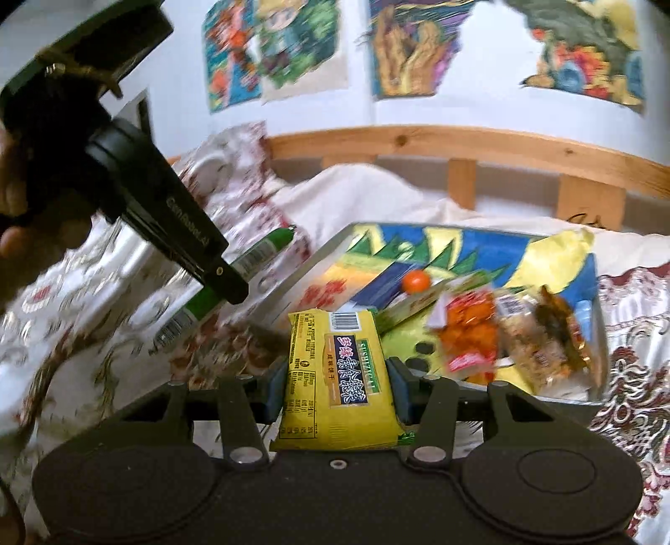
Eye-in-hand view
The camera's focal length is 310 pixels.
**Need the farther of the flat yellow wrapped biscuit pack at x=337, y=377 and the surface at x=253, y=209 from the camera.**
surface at x=253, y=209

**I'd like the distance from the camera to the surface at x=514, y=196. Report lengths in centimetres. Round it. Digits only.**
46

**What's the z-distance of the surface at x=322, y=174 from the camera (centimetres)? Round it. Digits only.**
53

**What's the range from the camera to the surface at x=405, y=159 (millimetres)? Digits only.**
521

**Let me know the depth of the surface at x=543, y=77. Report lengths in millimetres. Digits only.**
350

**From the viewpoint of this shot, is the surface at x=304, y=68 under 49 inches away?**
Yes.

